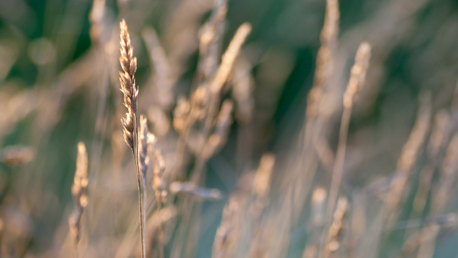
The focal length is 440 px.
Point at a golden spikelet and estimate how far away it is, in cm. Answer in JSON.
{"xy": [128, 85], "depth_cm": 18.6}
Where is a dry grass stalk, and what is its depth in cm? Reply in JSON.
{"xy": [342, 144], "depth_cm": 29.9}
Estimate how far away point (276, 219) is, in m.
0.403
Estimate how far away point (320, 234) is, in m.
0.348
